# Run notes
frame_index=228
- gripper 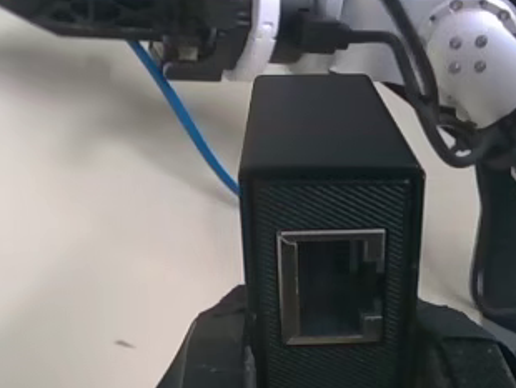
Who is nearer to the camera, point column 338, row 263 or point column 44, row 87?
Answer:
point column 338, row 263
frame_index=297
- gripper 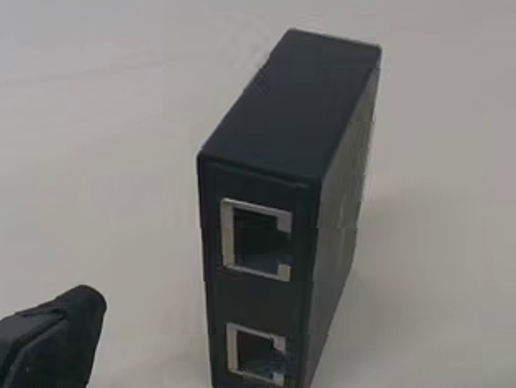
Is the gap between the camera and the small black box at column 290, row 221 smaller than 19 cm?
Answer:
yep
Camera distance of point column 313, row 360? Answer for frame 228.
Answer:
about 7.8 cm
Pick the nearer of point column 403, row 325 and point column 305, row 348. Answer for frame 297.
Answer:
point column 305, row 348
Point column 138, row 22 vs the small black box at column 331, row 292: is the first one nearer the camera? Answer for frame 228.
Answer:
nope
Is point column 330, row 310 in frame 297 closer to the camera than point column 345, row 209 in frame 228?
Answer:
nope
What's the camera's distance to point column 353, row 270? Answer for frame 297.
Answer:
about 16.0 cm
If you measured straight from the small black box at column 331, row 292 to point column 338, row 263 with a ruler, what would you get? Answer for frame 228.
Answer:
about 0.4 cm
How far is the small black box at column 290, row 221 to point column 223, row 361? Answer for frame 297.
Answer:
about 3.7 cm
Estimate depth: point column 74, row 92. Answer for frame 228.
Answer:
about 36.3 cm
